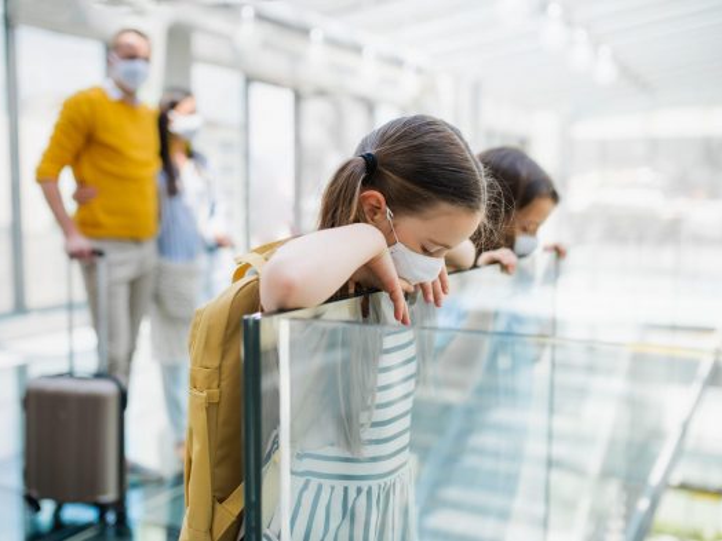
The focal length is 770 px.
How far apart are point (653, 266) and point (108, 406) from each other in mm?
9994

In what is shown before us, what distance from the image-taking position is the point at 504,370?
172 cm

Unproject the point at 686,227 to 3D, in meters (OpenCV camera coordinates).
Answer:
(4.64, -0.61, 11.02)

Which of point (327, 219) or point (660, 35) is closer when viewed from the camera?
point (327, 219)

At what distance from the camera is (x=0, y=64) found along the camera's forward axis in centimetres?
659

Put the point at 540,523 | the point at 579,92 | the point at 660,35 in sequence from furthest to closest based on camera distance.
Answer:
the point at 579,92
the point at 660,35
the point at 540,523

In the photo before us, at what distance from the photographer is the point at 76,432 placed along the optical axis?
2.60 m

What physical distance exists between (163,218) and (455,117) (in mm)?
9679

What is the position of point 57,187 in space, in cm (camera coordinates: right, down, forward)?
(-115, -31, 287)

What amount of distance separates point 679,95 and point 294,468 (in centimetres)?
1184

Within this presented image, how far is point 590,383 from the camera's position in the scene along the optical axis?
2169mm

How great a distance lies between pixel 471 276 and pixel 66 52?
6.26 m

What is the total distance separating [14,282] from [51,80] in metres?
1.89

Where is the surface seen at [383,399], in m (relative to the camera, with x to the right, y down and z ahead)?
(0.04, 0.21, 1.22)

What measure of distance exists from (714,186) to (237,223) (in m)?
6.84

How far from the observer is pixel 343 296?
4.10ft

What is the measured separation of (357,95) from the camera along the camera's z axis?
1043cm

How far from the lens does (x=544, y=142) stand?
42.3ft

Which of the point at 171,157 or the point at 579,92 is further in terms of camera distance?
the point at 579,92

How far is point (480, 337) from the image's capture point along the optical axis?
1.39 m

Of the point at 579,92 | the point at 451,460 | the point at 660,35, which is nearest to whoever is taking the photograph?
the point at 451,460

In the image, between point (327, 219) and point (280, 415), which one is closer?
point (280, 415)

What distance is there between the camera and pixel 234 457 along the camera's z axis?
113 centimetres
